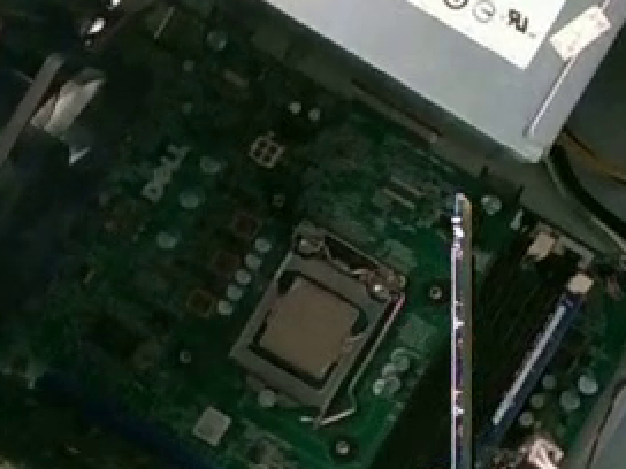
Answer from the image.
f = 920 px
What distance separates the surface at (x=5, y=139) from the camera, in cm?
Close to 24 cm.
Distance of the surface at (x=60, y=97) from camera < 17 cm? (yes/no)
no
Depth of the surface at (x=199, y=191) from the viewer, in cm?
About 38 cm.
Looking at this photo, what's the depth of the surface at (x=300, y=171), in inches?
About 15 in.
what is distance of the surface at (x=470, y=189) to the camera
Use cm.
About 37 cm.
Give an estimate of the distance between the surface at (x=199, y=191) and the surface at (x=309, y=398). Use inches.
About 4 in, straight-line.
